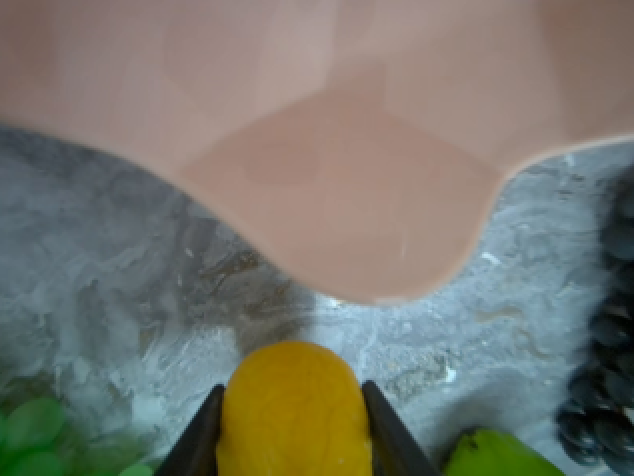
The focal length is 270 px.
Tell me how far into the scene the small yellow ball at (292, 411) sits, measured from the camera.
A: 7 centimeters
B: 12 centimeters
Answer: A
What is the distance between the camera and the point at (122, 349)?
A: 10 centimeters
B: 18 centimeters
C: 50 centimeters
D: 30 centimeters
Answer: A
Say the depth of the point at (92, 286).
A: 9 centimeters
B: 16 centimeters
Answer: A
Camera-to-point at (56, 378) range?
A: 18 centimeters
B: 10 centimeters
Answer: B
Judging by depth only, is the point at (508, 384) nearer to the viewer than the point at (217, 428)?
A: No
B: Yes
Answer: A
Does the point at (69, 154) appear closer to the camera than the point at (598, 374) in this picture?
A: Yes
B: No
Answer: A
